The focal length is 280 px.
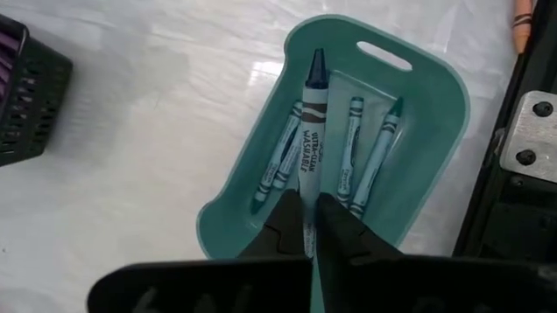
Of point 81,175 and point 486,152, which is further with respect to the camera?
point 81,175

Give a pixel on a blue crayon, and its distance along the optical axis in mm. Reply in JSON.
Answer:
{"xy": [309, 139], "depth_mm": 92}

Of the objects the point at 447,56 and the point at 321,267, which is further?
the point at 447,56

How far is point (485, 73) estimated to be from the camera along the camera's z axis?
0.612ft

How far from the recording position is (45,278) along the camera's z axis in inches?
10.00

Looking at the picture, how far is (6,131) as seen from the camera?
199 millimetres

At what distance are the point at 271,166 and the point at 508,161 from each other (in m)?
0.15

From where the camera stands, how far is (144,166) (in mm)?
234

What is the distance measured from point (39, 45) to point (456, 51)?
28.7 cm

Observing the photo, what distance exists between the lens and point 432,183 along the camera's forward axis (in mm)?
142

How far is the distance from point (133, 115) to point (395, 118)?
203 mm

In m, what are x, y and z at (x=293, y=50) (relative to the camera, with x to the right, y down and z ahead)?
(0.009, -0.059, 0.158)

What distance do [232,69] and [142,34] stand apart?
0.08 meters

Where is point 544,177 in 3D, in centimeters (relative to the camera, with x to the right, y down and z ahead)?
(15.8, 1.2, 16.5)

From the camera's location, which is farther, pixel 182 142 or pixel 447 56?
pixel 182 142

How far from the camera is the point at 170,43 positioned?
0.23 meters

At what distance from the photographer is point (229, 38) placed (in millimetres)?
217

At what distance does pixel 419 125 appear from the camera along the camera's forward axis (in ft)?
0.60
